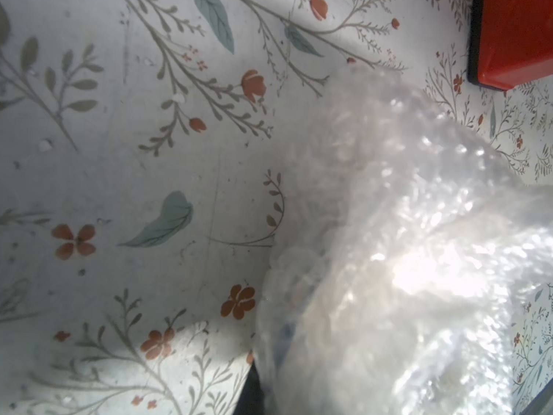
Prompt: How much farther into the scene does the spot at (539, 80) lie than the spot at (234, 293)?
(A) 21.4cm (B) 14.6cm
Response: (B)

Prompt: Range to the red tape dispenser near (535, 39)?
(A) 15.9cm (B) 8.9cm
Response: (A)

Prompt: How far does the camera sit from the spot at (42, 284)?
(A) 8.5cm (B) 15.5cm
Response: (A)

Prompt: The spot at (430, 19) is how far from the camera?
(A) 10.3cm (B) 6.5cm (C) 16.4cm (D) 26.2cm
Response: (C)

